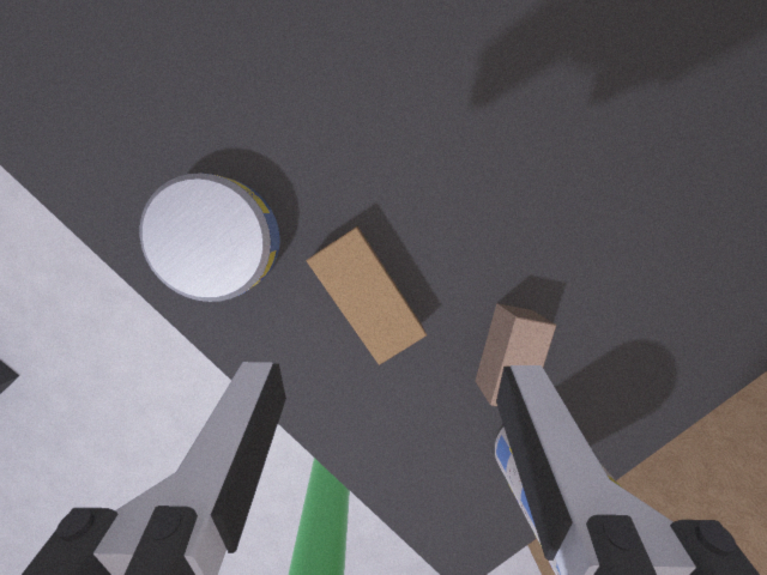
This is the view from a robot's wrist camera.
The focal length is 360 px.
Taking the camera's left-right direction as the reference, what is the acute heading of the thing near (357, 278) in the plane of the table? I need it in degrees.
57
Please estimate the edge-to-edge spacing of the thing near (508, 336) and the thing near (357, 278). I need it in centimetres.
5.6
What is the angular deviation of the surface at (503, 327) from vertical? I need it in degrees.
0
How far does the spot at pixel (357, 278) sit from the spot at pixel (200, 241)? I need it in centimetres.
10.6
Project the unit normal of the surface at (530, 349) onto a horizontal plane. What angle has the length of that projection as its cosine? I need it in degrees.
90
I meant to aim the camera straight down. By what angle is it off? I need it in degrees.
12
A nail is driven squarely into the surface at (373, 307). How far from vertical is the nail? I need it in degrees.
0
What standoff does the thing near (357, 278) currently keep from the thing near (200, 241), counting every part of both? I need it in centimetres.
2.4
